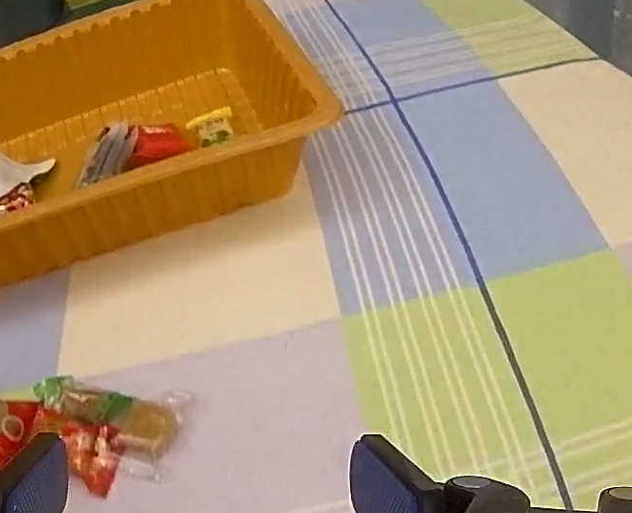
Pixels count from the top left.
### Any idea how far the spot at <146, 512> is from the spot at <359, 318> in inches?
5.3

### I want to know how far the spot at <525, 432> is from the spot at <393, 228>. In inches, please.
5.6

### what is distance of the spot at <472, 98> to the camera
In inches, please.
18.4

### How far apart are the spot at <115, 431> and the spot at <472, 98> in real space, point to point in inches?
12.4

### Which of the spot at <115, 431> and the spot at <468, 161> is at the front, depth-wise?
spot at <115, 431>

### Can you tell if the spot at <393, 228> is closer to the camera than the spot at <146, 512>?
no

